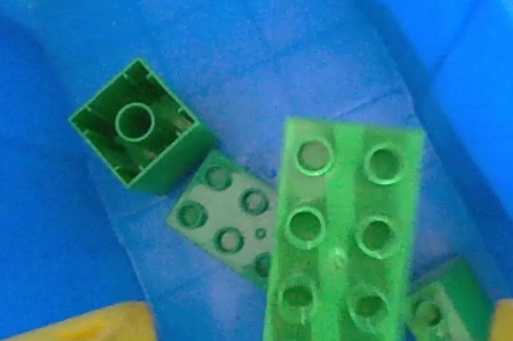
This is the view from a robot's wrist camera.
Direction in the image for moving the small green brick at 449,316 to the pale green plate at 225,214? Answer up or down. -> up
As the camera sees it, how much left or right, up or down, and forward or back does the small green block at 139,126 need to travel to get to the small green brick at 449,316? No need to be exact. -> 0.10 m to the right, then 0.06 m down, then 0.01 m back
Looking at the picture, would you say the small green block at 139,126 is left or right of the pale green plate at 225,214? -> left
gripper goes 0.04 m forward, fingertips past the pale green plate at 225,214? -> no
